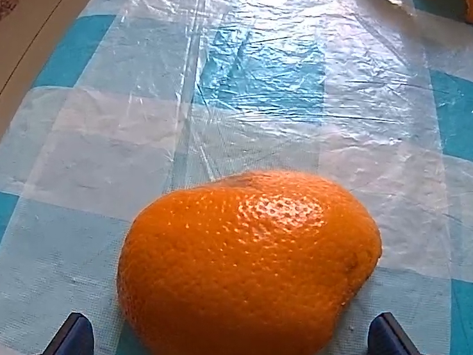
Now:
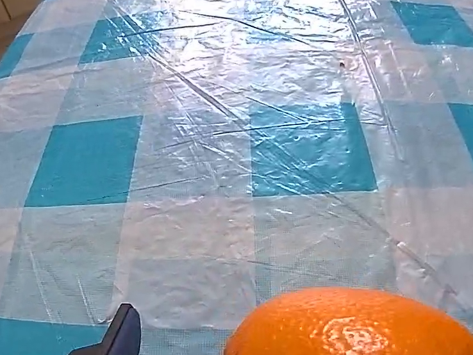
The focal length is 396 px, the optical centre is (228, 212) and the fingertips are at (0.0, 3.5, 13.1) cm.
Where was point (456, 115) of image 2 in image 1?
out of view
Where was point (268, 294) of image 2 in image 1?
[459, 248]
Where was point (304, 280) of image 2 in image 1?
out of view
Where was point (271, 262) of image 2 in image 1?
[461, 219]
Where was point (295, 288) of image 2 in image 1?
out of view
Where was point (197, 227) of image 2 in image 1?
[396, 169]
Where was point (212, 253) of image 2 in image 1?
[412, 198]
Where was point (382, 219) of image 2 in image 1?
out of view
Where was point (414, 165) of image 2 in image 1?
out of view
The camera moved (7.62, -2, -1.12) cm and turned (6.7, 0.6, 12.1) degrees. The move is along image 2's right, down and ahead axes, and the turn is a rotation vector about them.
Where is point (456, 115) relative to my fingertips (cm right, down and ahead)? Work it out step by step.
In image 1: out of view, so can't triangulate
Estimated depth: about 18.3 cm
Right of the camera: about 12.3 cm
Down from the camera: about -5.2 cm
Offset = (right, down, depth) - fingertips = (12.3, -5.2, 18.3) - (0.0, 3.5, 13.1) = (12.3, -8.7, 5.2) cm
Would closing now pinch that exact spot? no
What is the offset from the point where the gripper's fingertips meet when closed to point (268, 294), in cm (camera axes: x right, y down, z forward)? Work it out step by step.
In image 1: (459, 248)
Lens distortion: too large to triangulate
Estimated depth: about 14.5 cm
Right of the camera = (x - centre x) * depth / focal length = (268 - 228) * 14.5 / 396 = 1.5 cm
Down from the camera = (y - centre y) * depth / focal length = (294 - 212) * 14.5 / 396 = 3.0 cm
Offset = (right, down, depth) - fingertips = (1.5, 3.0, 14.5) - (0.0, 3.5, 13.1) = (1.5, -0.5, 1.4) cm
Would closing now pinch that exact spot? maybe
